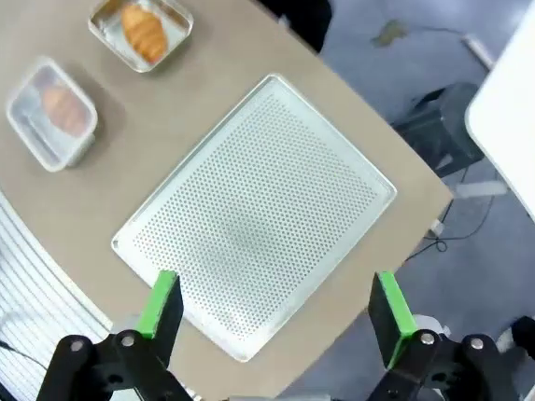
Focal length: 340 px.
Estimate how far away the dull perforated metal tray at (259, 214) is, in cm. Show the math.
Actual span ≈ 30.6 cm
Edges: (188, 156), (322, 281)
Apparent span = sqrt((322 - 188)^2 + (281 - 156)^2) = 183 px
Depth = focal length * actual span / apparent span = 340 * 30.6 / 183 = 56.9 cm
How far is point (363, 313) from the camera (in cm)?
144.2
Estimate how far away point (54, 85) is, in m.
0.518
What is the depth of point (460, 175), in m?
1.527
